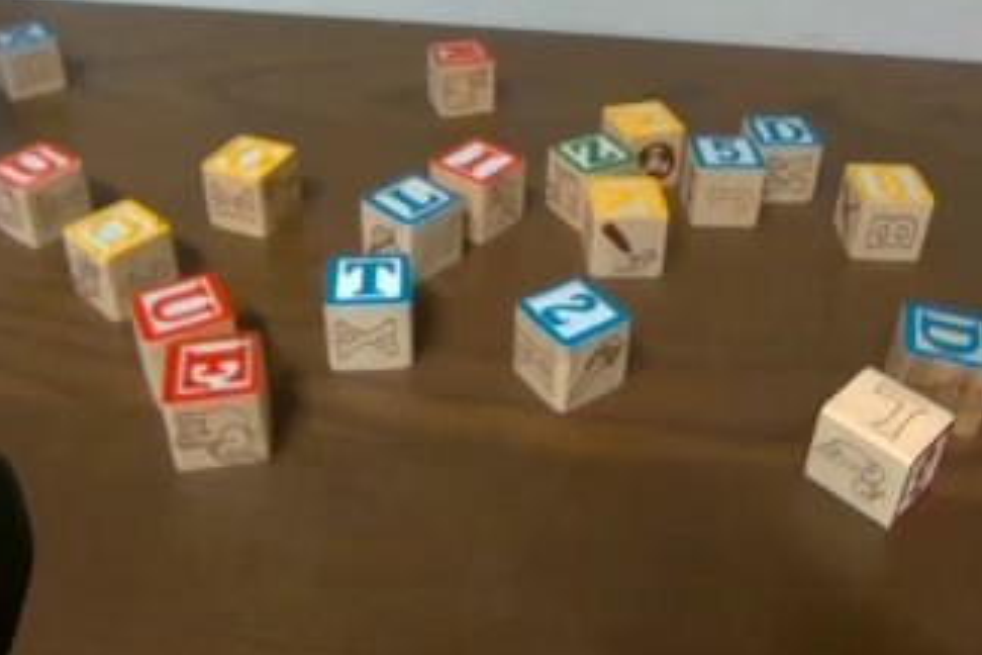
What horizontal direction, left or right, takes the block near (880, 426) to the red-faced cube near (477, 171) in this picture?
left
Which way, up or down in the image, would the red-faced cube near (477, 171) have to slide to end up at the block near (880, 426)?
down
